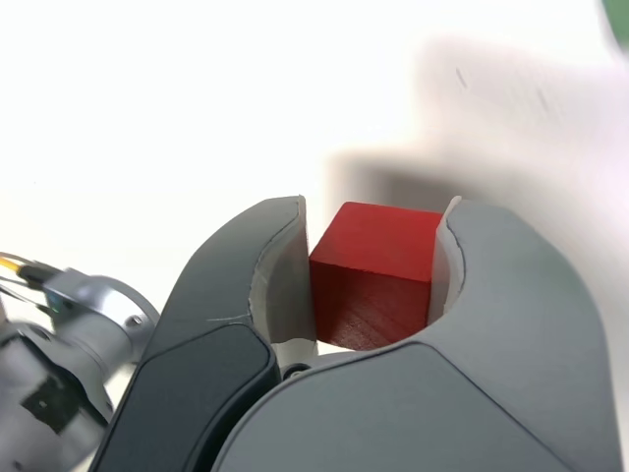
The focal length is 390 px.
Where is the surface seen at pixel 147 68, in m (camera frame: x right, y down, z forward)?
(-0.101, -0.104, 0.235)

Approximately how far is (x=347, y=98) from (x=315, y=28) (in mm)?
39

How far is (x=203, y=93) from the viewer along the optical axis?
0.232m

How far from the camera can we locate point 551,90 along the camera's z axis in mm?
178

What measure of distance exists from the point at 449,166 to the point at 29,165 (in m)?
0.320

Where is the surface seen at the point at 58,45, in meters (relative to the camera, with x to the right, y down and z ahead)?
(-0.164, -0.123, 0.245)

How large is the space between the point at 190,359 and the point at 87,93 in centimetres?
25.7

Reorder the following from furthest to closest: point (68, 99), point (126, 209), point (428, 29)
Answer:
point (126, 209) > point (68, 99) > point (428, 29)

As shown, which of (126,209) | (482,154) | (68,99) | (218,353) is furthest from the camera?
(126,209)

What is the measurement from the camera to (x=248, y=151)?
0.798 ft

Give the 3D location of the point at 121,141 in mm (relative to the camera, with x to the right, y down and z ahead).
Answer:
(-134, -67, 269)

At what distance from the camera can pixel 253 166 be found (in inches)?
9.74

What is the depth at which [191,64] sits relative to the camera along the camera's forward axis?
0.738 feet

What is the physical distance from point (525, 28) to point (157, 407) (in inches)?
7.93

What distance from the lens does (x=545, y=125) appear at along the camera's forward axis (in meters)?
0.186

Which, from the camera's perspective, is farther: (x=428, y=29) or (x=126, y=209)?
(x=126, y=209)

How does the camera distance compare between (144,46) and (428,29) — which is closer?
(428,29)

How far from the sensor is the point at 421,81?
193 mm

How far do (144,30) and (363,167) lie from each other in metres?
0.151

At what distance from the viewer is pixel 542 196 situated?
0.666ft

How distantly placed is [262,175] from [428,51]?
0.393ft

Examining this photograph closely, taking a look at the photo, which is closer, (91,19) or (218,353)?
(218,353)

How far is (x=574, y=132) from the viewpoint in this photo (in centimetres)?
18.4
